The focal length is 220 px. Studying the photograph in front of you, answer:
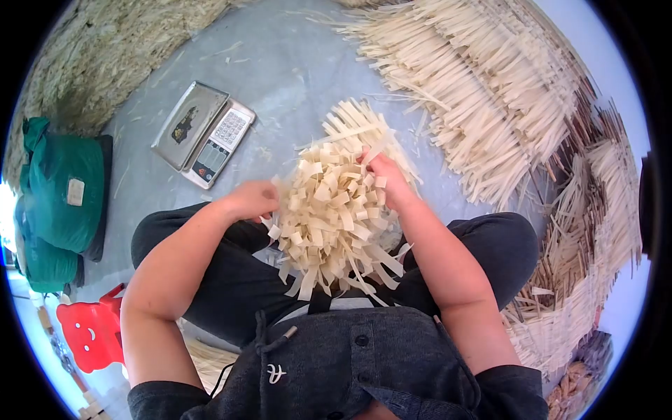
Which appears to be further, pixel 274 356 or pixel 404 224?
pixel 404 224

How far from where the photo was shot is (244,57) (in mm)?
771

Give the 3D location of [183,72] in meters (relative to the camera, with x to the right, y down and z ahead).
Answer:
(-0.766, -0.702, 0.765)

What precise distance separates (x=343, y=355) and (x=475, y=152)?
86.9 cm

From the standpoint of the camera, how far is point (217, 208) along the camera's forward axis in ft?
0.885

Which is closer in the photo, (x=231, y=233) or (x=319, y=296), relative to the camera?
(x=319, y=296)

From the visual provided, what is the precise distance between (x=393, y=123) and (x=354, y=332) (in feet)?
2.489

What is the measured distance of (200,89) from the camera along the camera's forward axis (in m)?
0.639

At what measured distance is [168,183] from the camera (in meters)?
0.729

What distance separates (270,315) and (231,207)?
0.188 m

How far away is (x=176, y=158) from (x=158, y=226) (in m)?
0.505

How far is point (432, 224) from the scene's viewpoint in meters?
0.305

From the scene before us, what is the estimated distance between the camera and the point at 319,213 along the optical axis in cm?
40.2

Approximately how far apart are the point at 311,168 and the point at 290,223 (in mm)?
111

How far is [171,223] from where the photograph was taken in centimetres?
28.9

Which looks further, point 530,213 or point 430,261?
point 530,213

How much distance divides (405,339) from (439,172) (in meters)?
0.710

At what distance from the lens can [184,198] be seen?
2.390 ft

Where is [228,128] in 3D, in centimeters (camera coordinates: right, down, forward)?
(-36.4, -27.9, 67.8)

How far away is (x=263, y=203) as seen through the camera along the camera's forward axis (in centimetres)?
34.5

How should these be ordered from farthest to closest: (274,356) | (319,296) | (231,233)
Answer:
(231,233) → (319,296) → (274,356)

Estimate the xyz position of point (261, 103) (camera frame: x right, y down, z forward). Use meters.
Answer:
(-0.267, -0.405, 0.749)

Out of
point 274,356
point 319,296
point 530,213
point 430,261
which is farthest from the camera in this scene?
point 530,213
